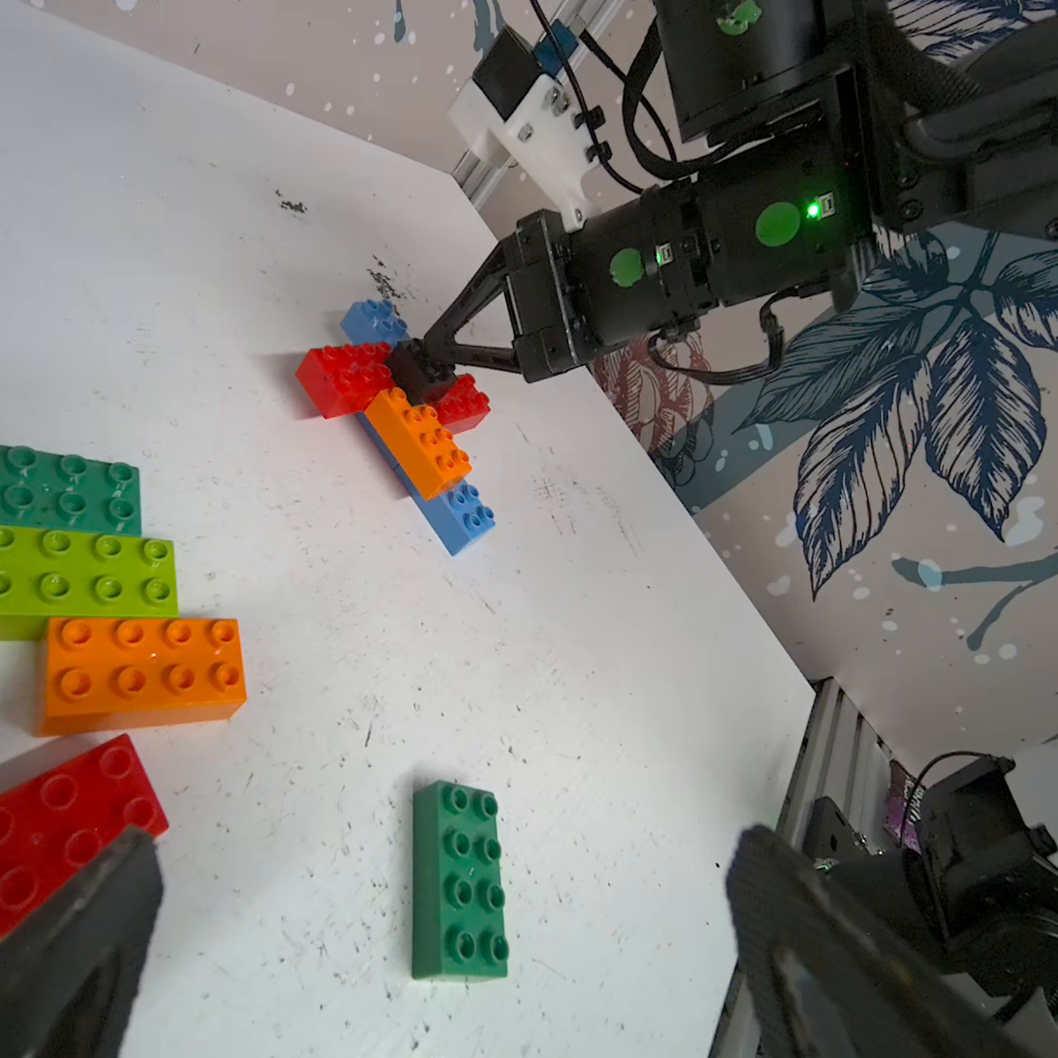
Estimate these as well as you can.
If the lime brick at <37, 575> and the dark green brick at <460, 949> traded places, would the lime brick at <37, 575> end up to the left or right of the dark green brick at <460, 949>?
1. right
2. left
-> 1.
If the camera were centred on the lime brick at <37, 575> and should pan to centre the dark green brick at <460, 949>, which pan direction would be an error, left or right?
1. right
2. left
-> 2.
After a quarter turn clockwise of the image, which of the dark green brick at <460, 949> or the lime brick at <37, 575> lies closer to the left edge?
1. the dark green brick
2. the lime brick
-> 1.
